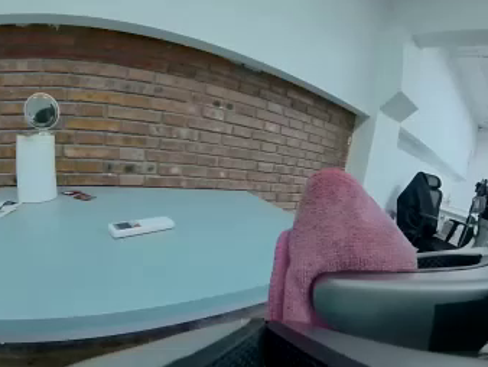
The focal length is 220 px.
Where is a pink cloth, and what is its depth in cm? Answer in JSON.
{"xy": [340, 231], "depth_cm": 11.0}
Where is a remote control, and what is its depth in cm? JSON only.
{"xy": [129, 229], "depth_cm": 44.8}
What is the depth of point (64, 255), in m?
0.32
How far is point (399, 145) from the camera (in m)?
1.94
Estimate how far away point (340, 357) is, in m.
0.07
